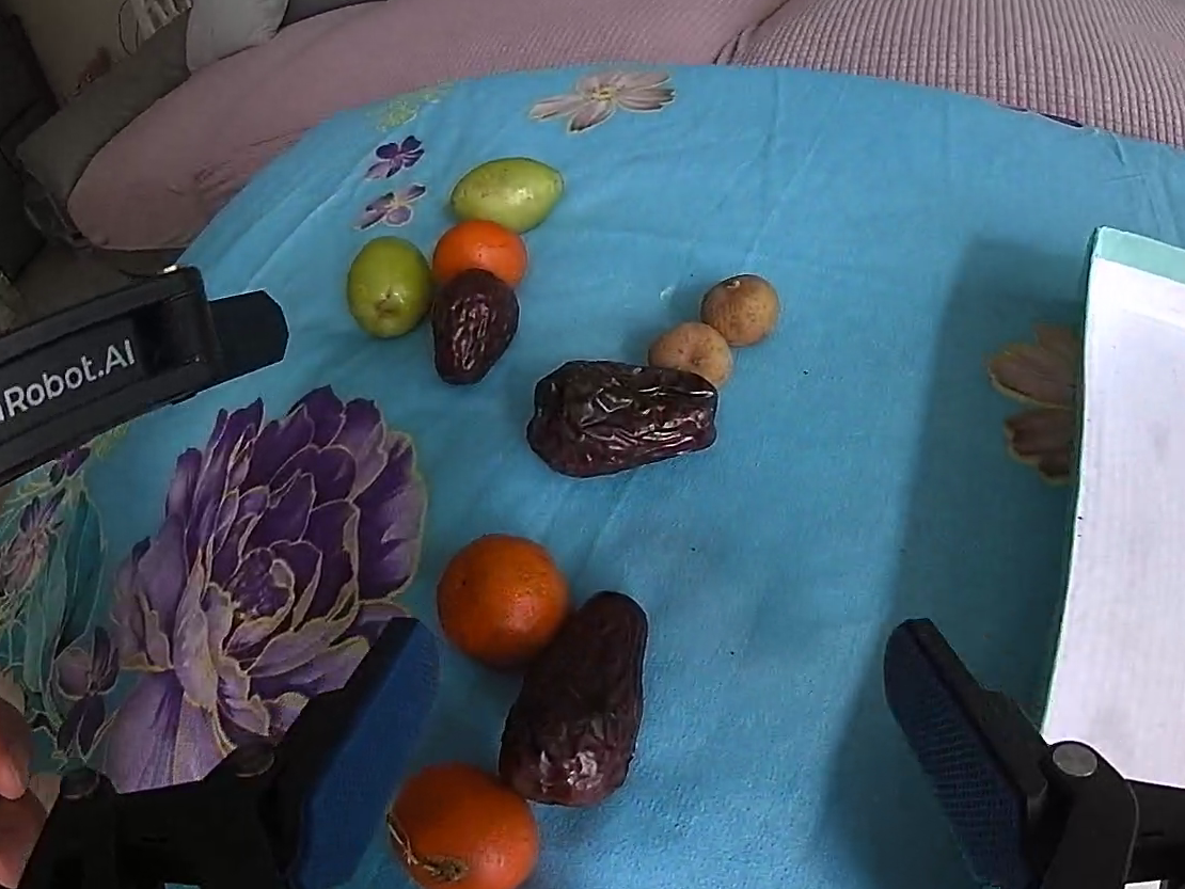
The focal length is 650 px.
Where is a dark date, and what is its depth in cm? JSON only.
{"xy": [602, 417], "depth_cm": 18.4}
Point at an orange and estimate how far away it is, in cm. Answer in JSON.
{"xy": [465, 837], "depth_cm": 12.1}
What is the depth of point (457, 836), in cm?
12.1
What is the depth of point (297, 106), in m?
0.598
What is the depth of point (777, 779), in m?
0.139
